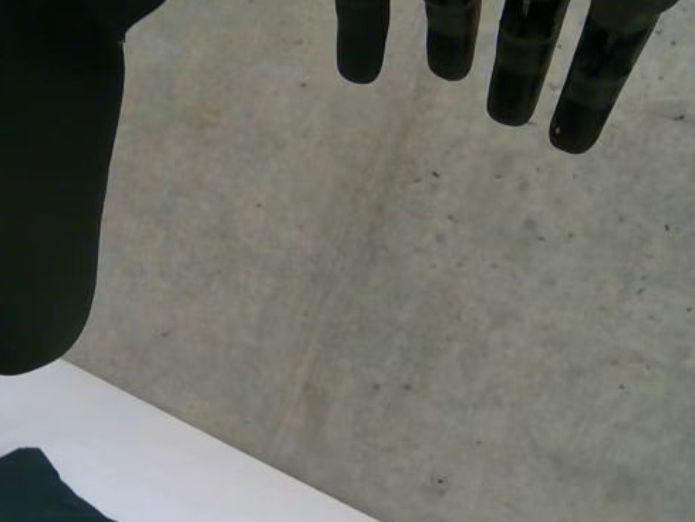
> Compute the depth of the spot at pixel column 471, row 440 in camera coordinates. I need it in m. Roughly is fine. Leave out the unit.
0.66
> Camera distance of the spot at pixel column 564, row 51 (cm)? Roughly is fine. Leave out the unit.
65
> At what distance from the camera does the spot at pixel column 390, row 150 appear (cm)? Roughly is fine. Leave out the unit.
71
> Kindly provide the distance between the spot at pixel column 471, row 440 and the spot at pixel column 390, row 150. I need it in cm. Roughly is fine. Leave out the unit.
37
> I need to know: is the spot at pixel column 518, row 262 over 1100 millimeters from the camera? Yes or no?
no
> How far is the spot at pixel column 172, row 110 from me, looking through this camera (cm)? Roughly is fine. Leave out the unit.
80
